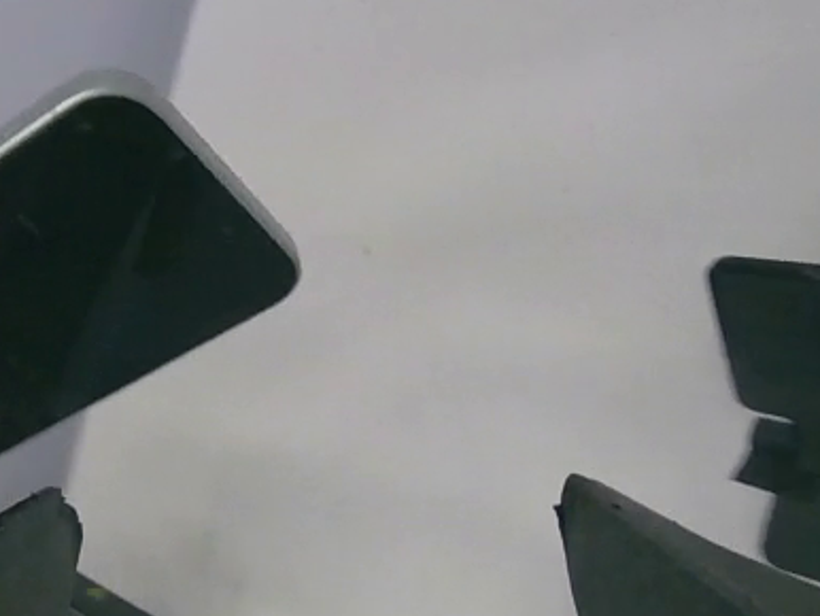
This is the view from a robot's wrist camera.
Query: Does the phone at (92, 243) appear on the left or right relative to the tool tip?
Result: Looks like left.
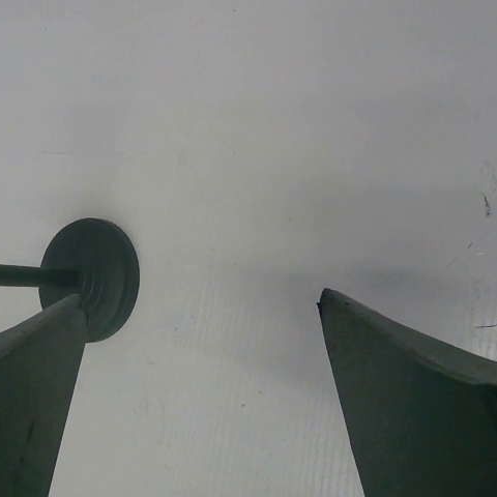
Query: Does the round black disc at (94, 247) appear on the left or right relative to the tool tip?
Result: Looks like left.
